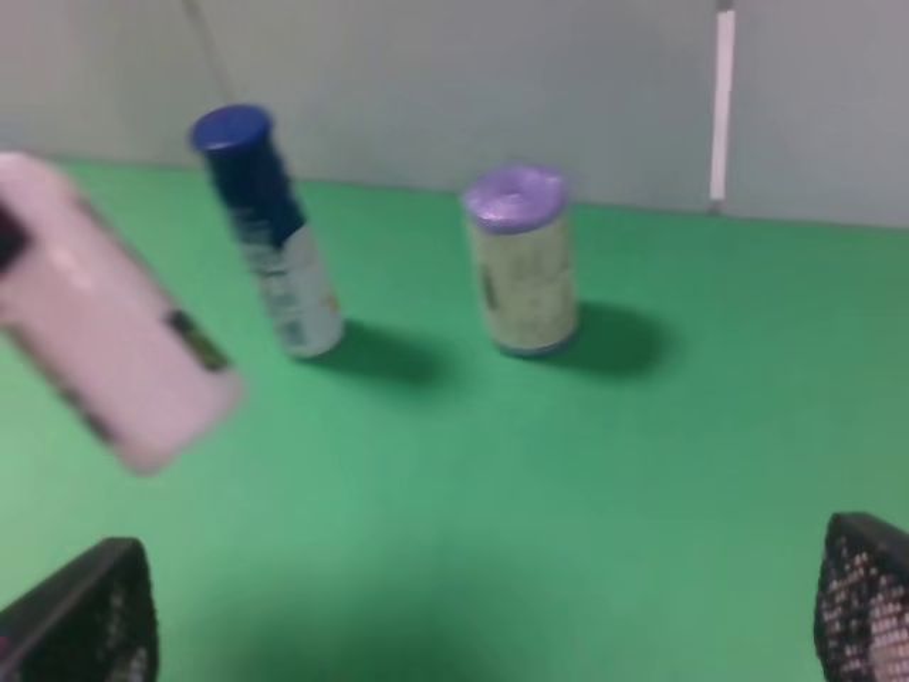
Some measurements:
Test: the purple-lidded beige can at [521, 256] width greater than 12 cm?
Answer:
no
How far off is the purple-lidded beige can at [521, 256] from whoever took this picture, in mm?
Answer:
492 mm
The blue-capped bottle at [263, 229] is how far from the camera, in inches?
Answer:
19.5 in
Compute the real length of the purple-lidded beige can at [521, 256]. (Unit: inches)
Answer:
4.6 in
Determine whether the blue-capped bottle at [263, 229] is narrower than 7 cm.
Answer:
yes
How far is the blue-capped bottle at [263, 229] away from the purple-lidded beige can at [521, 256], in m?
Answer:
0.150 m
